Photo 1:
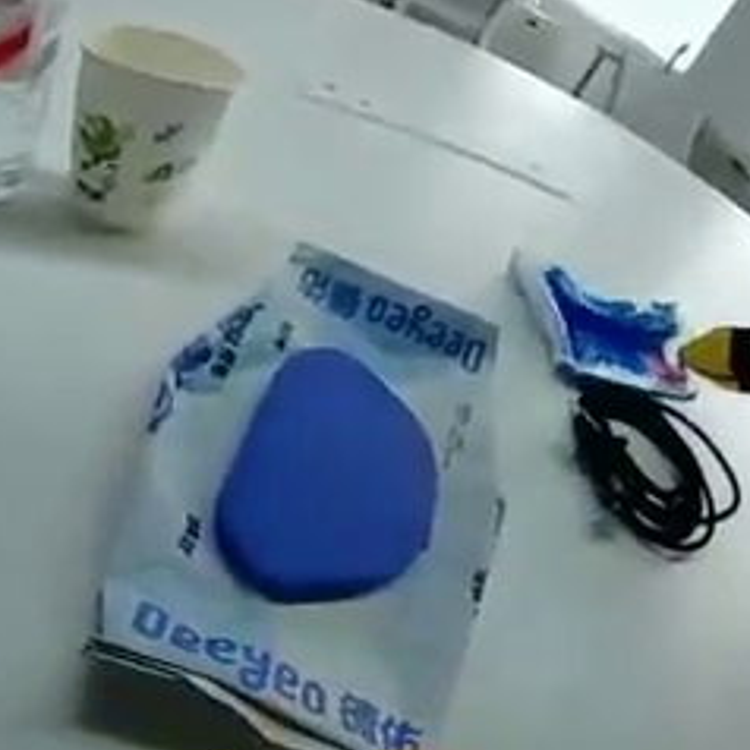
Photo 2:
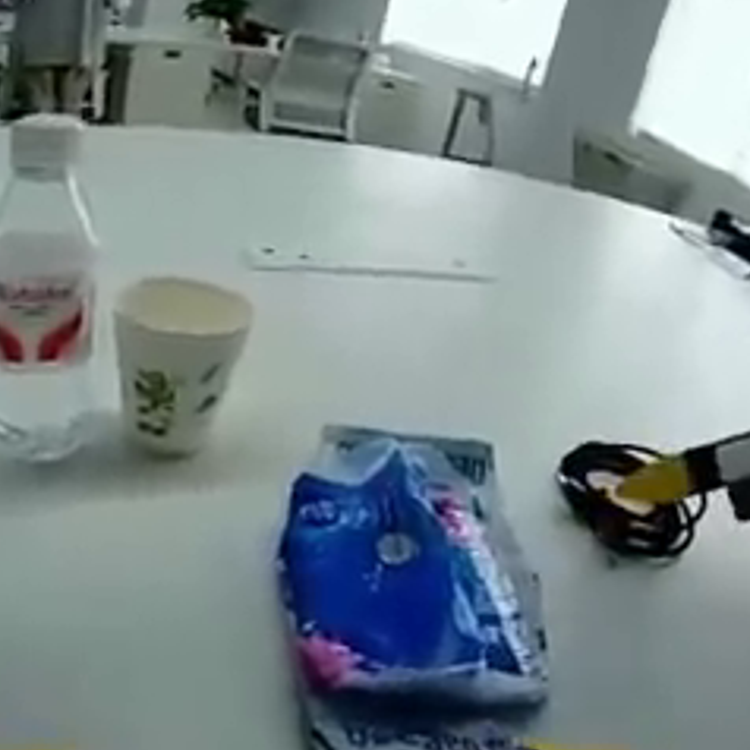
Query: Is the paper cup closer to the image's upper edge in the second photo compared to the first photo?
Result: no
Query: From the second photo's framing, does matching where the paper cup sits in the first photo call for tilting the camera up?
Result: no
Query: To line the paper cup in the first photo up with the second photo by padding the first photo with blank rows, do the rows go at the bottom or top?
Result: top
